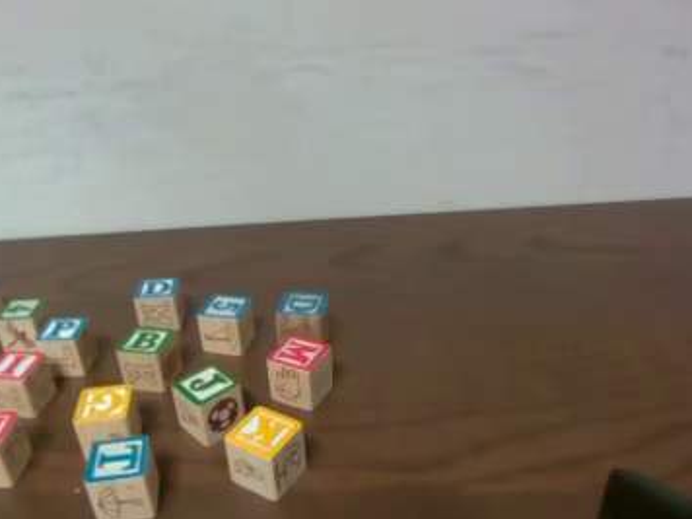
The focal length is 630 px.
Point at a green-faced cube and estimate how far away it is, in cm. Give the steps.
Pixel: (208, 397)
Opposite edges: (180, 418), (241, 392)
Apparent size = sqrt((241 - 180)^2 + (418 - 392)^2) = 66 px
Real size ≈ 3.9 cm
Depth = focal length * real size / apparent size = 630 * 3.9 / 66 = 37.2 cm
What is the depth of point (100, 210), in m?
0.636
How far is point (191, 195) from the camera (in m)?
0.619
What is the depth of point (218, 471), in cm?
34.3
